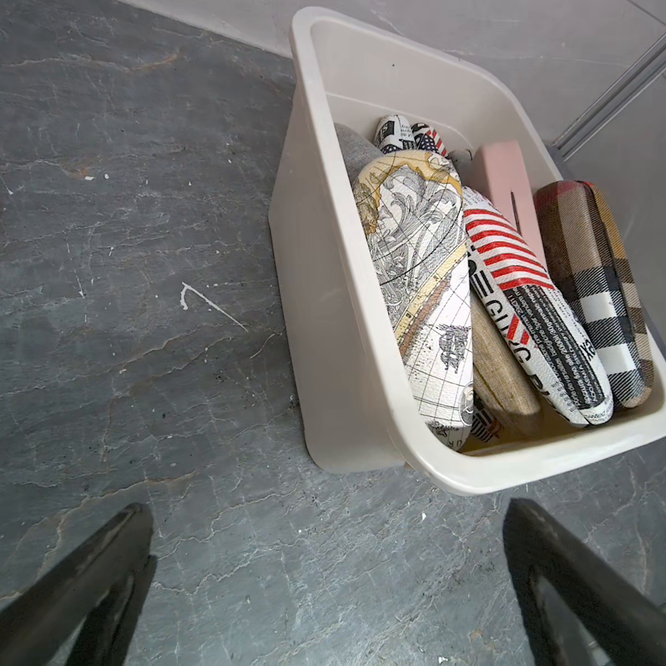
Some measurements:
Before approaching the plaid case at pixel (589, 269), the arm must first move 172 millimeters to the right and 4 millimeters up.
